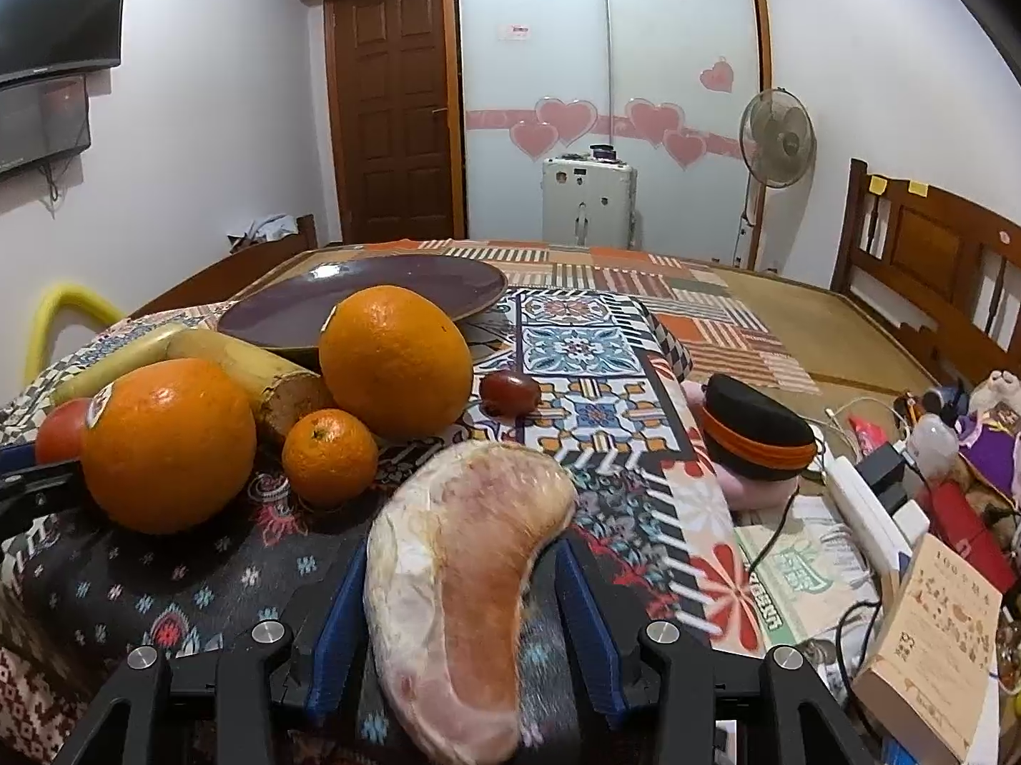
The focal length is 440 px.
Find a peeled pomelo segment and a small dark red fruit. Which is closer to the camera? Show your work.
Peeled pomelo segment: pixel (467, 596), depth ≈ 9.5 cm
Small dark red fruit: pixel (510, 392), depth ≈ 18.8 cm
Compare the depths: 9.5 < 18.8
Closer: peeled pomelo segment
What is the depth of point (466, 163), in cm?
184.3
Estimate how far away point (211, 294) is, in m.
0.92
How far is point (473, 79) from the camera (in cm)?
156.4
